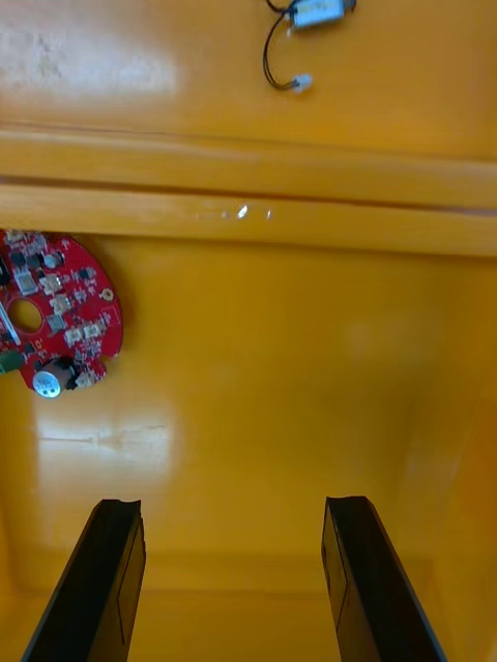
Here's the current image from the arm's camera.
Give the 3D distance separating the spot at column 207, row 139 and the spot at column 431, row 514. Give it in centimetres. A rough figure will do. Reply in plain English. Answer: Best guess: 28cm.
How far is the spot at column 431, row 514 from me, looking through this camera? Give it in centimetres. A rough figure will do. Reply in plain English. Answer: Roughly 28cm.
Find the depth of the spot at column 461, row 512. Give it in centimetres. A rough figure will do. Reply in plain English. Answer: The spot at column 461, row 512 sits about 26cm away.
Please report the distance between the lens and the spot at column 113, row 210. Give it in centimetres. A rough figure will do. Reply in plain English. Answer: 14cm, roughly.
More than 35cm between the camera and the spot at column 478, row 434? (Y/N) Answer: N
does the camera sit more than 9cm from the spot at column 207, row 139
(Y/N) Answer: Y
